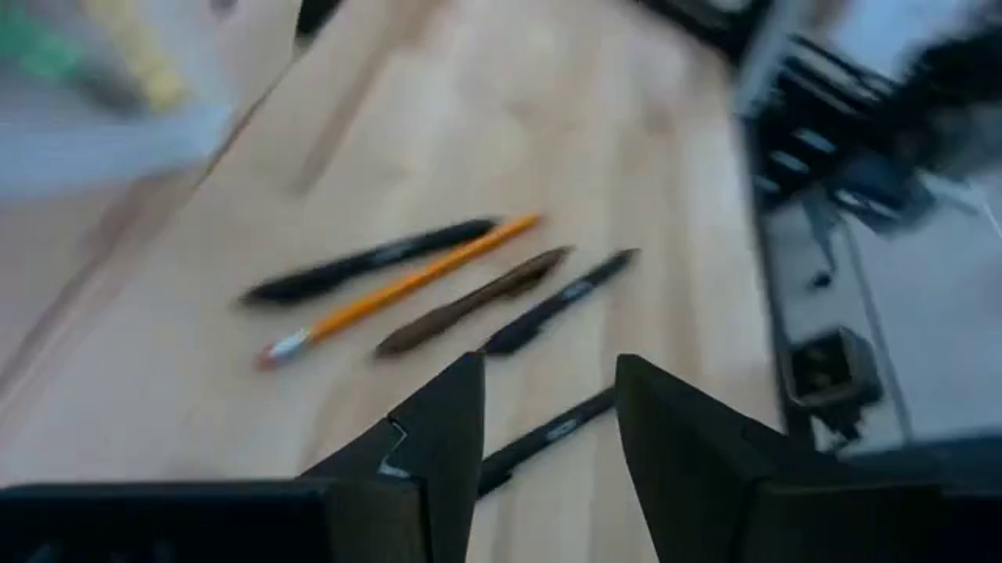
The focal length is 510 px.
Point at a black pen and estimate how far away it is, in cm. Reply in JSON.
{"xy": [287, 290], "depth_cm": 22.5}
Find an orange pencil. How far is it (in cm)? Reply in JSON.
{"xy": [412, 282], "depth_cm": 25.6}
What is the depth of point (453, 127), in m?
0.33
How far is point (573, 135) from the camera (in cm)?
38.6
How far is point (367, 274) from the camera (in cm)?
25.0
